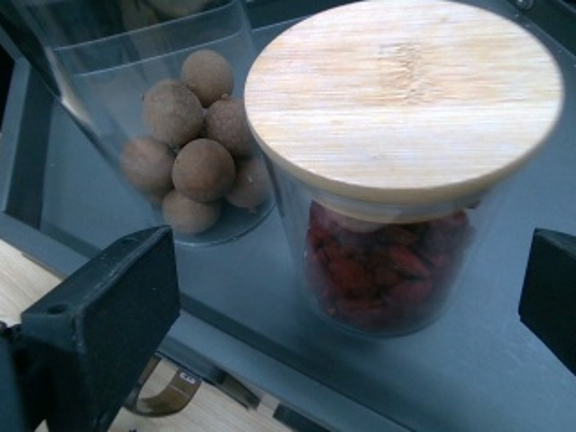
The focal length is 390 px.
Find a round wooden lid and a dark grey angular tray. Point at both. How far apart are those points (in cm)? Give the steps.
Round wooden lid: pixel (404, 94), depth ≈ 8.1 cm
Dark grey angular tray: pixel (467, 375), depth ≈ 12.9 cm
Difference across the image ≈ 8.4 cm
Depth difference = 12.9 − 8.1 = 4.8 cm
Distance = √(difference across the image² + depth difference²) = √(8.4² + 4.8²) = 9.7 cm
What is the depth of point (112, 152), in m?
0.127
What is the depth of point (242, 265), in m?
0.159
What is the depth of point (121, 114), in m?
0.111
